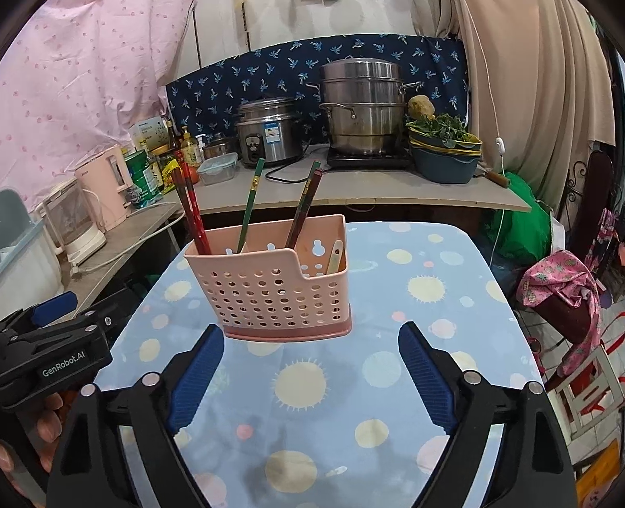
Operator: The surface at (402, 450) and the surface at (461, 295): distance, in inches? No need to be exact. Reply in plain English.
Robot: The direct distance between the surface at (402, 450) and the surface at (461, 295) works out to 10in.
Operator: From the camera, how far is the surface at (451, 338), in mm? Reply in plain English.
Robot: From where the picture was taken, the surface at (451, 338) is about 282mm away.
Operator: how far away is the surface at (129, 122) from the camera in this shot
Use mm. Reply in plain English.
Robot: The range from the camera to the surface at (129, 122) is 801mm.
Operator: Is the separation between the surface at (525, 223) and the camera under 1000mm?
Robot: Yes.
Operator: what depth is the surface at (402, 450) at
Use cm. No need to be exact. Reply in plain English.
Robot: Along the camera's viewing axis, the surface at (402, 450) is 18cm out.
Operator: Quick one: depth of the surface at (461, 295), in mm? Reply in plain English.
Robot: The surface at (461, 295) appears at a camera distance of 340mm.
